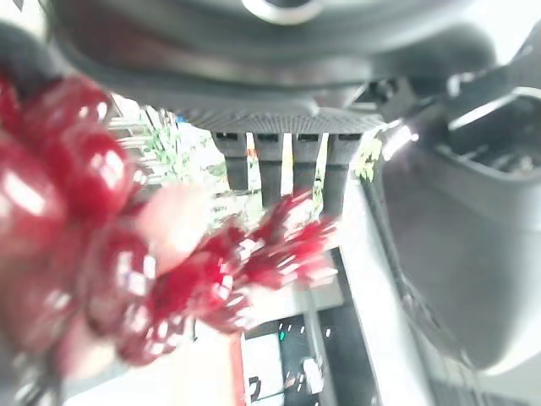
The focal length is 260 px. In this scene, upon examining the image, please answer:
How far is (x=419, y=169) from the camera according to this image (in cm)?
6.2

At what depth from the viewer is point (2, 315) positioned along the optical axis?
0.215ft

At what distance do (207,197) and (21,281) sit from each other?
0.053 metres

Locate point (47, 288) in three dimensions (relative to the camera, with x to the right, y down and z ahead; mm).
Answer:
(-66, 21, 71)

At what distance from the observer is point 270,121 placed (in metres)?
0.079

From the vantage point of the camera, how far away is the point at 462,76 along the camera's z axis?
0.050 metres

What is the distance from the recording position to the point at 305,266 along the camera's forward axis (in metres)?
0.108

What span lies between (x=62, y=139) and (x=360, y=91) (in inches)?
3.16

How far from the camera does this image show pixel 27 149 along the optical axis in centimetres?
6.7

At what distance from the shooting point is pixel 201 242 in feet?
0.308

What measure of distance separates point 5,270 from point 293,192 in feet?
0.352

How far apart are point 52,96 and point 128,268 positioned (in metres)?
0.051

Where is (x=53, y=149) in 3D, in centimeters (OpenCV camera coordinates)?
(-6.3, -1.8, 7.1)

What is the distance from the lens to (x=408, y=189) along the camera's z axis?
66 mm

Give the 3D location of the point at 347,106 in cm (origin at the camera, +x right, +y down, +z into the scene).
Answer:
(1.6, -2.6, 6.3)

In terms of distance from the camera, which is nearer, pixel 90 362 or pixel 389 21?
pixel 389 21

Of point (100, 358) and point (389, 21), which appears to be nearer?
point (389, 21)

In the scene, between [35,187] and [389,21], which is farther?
[35,187]

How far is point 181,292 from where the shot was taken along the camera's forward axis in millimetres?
88

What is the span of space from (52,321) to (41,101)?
6.1 centimetres

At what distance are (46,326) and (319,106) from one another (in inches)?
3.74
